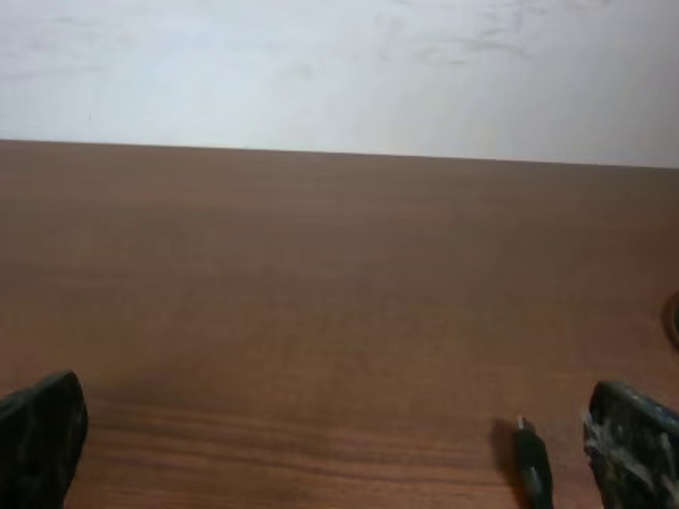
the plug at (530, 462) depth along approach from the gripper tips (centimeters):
11.2
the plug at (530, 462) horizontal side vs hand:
right
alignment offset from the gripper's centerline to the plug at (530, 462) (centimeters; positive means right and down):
[9.5, 14.6]
